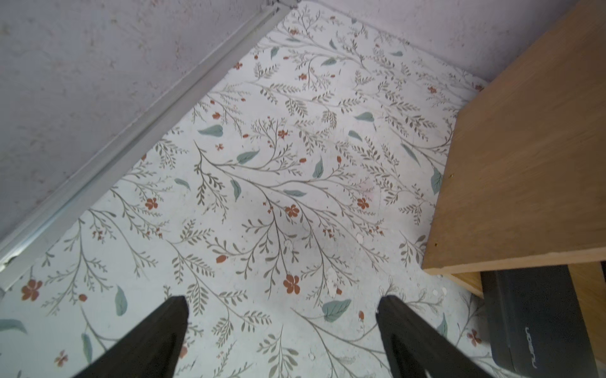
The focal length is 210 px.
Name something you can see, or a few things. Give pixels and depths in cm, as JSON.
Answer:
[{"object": "shelf", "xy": [524, 147], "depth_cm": 18.9}]

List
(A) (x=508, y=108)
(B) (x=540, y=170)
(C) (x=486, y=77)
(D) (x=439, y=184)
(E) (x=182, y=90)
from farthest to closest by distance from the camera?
(C) (x=486, y=77) > (E) (x=182, y=90) > (D) (x=439, y=184) > (A) (x=508, y=108) > (B) (x=540, y=170)

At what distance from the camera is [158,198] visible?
0.242m

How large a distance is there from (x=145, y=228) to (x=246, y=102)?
0.199m

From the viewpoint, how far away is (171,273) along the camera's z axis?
214mm

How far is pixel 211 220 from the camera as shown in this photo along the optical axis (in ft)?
0.782

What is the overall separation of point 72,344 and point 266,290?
0.564ft

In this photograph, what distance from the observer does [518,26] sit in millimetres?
336

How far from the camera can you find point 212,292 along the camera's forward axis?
0.211m

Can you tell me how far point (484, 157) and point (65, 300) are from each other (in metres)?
0.443

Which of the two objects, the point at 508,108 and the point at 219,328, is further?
the point at 508,108

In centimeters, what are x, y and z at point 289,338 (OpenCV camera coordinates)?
(0.1, 13.5, 20.1)

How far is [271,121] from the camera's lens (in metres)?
0.299

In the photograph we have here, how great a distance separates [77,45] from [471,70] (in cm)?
58.9

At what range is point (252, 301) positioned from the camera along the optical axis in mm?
211

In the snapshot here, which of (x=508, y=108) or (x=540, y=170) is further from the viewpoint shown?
(x=508, y=108)

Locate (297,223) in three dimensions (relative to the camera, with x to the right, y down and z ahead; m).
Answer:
(0.009, 0.039, 0.245)

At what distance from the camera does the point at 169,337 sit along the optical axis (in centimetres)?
7.9
